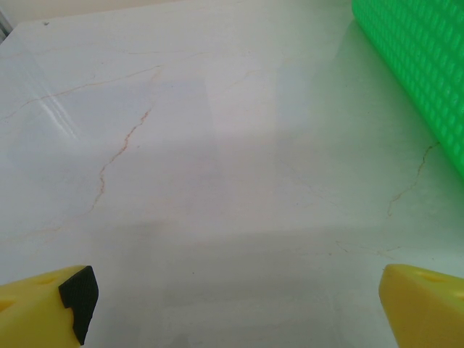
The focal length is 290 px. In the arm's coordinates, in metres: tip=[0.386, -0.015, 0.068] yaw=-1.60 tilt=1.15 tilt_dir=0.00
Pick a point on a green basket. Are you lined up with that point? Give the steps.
Green basket: pixel (416, 34)
Where the gripper would land, going straight down: (246, 319)
Gap right in the image ≈ 0.117 m
Gap up in the image ≈ 0.147 m
Image right, in the arm's axes = (cos(yaw), sin(yaw)) = (cos(-1.60), sin(-1.60)) = (-0.029, -1.000)
Image up, in the arm's axes = (-sin(yaw), cos(yaw)) = (1.000, -0.029)
Move = gap right · image right + gap up · image up = 0.117 · (-0.029, -1.000) + 0.147 · (1.000, -0.029) = (0.144, -0.121) m
New position = tip + move = (0.386, -0.015) + (0.144, -0.121) = (0.530, -0.136) m
Length of the move = √(0.144² + (-0.121)²) = 0.188 m
Lined up (within 0.02 m)? 0.188 ≥ 0.02, so no
